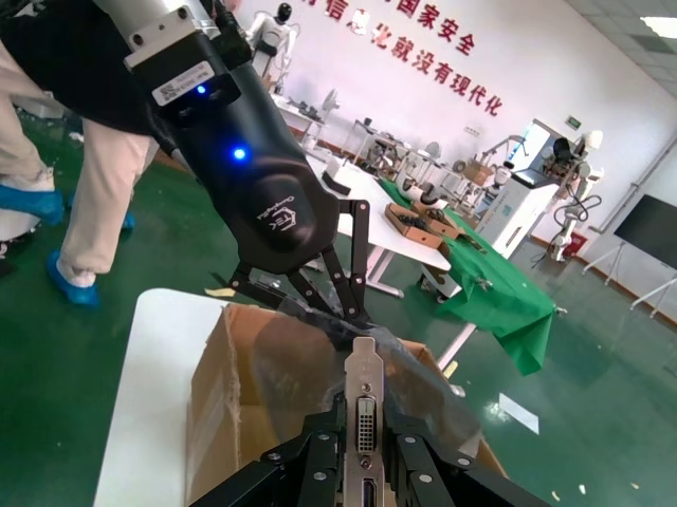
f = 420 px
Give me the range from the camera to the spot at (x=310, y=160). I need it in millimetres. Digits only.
2148
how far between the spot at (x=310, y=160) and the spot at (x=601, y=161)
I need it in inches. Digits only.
268.8
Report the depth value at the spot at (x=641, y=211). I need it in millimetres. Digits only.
6234
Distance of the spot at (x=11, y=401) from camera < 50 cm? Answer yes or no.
No.
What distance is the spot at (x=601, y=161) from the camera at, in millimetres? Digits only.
7038
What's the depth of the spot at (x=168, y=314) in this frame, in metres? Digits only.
0.679
